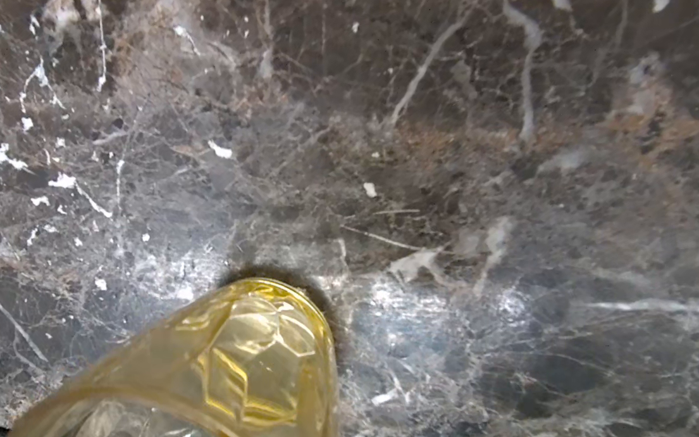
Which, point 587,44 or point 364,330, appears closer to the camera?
point 587,44

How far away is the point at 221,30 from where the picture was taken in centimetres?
14.9

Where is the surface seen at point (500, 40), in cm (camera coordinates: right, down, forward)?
(4.4, -5.0, 14.2)

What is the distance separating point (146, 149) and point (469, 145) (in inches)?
4.69

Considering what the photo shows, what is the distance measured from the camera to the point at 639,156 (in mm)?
146

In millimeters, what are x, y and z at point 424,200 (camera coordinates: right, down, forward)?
(25, -5, 155)

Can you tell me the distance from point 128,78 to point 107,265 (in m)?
0.075

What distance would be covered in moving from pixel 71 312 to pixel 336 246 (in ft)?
0.428

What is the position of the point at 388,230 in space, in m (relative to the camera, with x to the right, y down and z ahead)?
(0.013, 0.005, 0.158)

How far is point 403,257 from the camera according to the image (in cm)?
16.0

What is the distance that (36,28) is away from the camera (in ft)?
0.510

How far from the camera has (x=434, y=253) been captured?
0.520 feet

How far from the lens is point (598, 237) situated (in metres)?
0.152

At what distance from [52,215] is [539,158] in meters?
0.192

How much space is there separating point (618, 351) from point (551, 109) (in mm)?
82

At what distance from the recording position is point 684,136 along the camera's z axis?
0.143 metres

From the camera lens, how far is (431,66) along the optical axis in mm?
146

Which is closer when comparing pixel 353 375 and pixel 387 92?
pixel 387 92

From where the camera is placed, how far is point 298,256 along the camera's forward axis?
16.4cm

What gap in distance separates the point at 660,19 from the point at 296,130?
109 mm

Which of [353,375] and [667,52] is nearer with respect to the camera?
[667,52]
